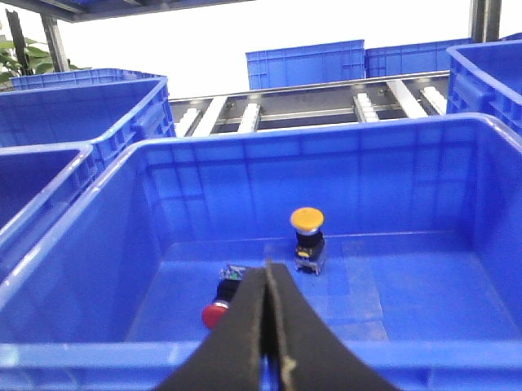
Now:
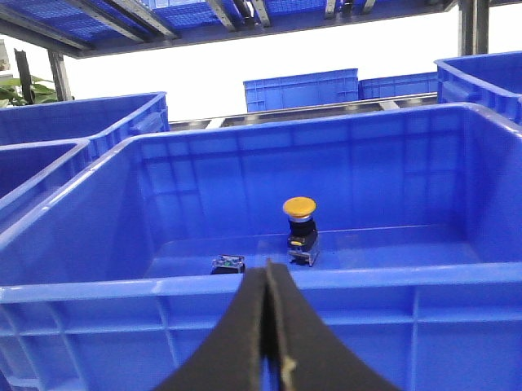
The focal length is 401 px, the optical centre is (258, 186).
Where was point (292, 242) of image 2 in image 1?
[299, 253]
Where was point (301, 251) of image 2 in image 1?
[308, 261]
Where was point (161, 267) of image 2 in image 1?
[167, 272]
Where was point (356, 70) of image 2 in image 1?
[362, 41]
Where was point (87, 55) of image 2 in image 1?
[82, 19]
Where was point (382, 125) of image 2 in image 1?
[394, 135]
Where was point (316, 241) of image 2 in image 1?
[322, 250]
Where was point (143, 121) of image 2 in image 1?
[145, 115]
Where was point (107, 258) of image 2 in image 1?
[116, 275]
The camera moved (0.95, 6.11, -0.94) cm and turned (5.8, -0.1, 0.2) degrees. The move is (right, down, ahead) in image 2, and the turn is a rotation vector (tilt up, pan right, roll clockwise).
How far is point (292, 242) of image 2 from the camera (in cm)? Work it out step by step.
Same point in image 1: (299, 253)
Lens distortion: small
With the camera's turn undone = (299, 253) rotated by (-5.8, 0.1, -0.2) degrees = (301, 295)
Disparity in y = 295 - 242 = 53 px
Pixels from centre = 295 - 186 = 109 px
Depth = (focal length × move down - pixels from centre × move ahead) / disparity = (401 × 6.11 - 109 × (-0.94)) / 53 = (2450.11 - (-102.46)) / 53 = 2552.57 / 53 = 48.2 cm
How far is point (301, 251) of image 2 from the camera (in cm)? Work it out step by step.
Same point in image 1: (308, 261)
Lens distortion: small
With the camera's turn undone = (308, 261) rotated by (-5.8, 0.1, -0.2) degrees = (310, 304)
Disparity in y = 304 - 251 = 53 px
Pixels from centre = 304 - 186 = 118 px
Depth = (focal length × move down - pixels from centre × move ahead) / disparity = (401 × 6.11 - 118 × (-0.94)) / 53 = (2450.11 - (-110.92)) / 53 = 2561.03 / 53 = 48.3 cm
